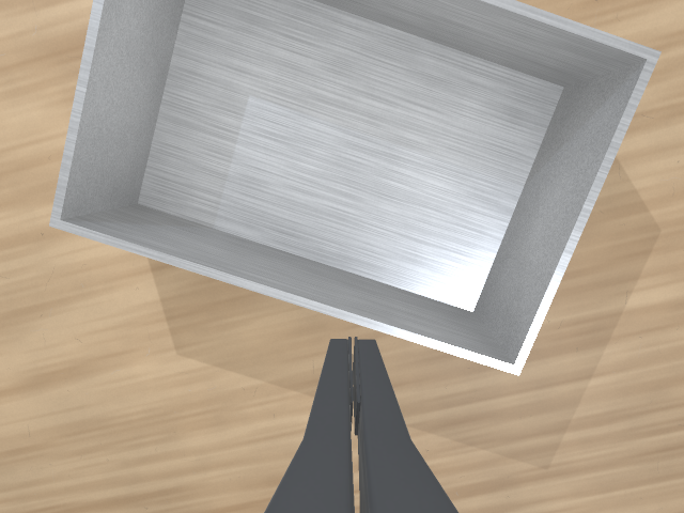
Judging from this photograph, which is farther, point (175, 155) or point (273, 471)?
point (273, 471)

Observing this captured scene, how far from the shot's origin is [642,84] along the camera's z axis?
0.488ft

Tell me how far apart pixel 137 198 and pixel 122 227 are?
1.79 inches

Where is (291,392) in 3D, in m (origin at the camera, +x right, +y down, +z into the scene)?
(-0.026, 0.070, 0.241)

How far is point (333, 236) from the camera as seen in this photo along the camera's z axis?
22.1cm

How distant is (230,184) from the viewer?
0.713ft

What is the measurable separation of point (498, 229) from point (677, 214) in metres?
0.083

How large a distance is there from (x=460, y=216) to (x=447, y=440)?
4.62 inches

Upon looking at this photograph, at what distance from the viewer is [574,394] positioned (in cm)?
23.8

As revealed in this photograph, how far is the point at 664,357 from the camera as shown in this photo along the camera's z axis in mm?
232

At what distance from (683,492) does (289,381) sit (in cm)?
21.5

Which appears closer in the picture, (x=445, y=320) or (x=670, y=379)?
(x=445, y=320)

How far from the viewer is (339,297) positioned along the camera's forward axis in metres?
0.179

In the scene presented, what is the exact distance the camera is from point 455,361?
235 mm

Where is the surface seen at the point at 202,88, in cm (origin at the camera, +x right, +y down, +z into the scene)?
(-6.2, -7.5, 20.9)

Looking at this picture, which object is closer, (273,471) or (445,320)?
(445,320)

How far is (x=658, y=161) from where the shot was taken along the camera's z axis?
213 mm

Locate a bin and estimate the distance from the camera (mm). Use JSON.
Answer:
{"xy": [354, 154], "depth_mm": 213}
